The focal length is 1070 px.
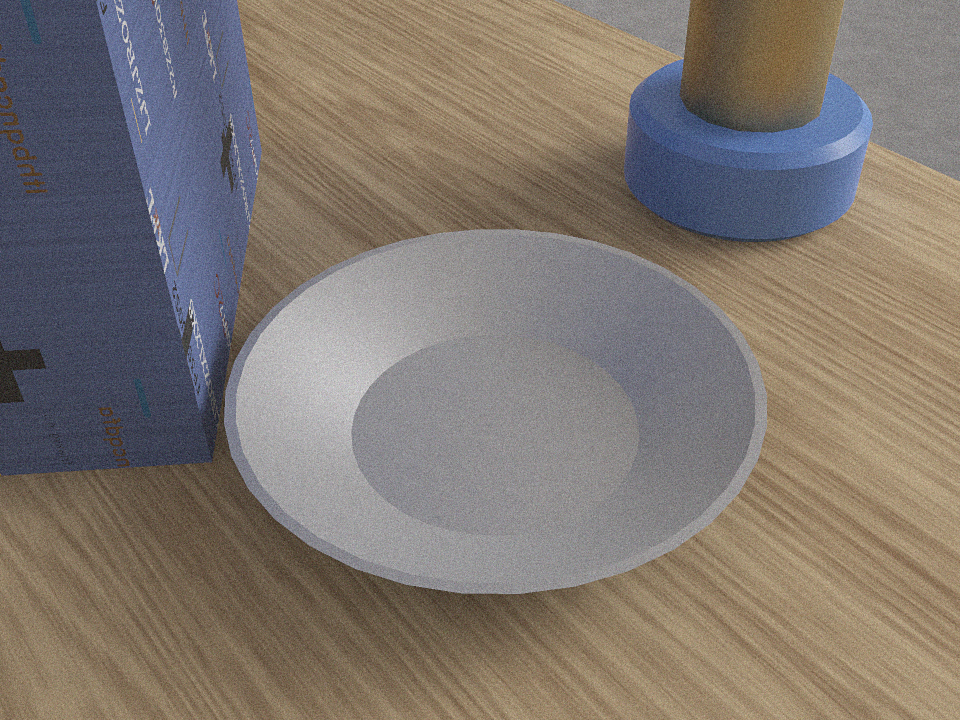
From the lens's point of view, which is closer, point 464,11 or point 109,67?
point 109,67

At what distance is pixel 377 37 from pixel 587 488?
11.99 inches

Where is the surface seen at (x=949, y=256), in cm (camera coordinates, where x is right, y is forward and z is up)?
(16.0, 36.4, 3.5)

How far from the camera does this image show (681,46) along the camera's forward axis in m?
2.594

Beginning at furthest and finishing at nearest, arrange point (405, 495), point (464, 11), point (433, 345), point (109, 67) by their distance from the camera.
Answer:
1. point (464, 11)
2. point (433, 345)
3. point (405, 495)
4. point (109, 67)

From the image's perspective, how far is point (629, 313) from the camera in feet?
1.051

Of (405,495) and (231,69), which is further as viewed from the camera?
(231,69)

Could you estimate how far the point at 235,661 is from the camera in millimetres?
245

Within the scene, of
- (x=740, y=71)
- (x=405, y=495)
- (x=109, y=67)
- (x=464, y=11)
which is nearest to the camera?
(x=109, y=67)

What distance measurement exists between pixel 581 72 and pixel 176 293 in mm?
269

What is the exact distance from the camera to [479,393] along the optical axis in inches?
12.12

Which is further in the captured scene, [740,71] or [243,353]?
[740,71]

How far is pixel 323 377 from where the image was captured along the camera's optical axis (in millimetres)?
305

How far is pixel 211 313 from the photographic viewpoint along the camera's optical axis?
304mm

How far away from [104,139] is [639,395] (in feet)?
0.517

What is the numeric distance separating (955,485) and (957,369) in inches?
1.96

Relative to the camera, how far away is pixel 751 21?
33.7 cm

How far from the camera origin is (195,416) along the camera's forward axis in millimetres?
281

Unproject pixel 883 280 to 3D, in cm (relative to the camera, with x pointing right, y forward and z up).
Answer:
(13.4, 35.4, 2.6)

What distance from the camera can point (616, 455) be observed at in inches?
11.34

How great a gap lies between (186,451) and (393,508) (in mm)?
61

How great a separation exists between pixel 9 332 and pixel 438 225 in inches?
6.45

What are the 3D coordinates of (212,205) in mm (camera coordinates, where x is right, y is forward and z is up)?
(-79, 315, 46)
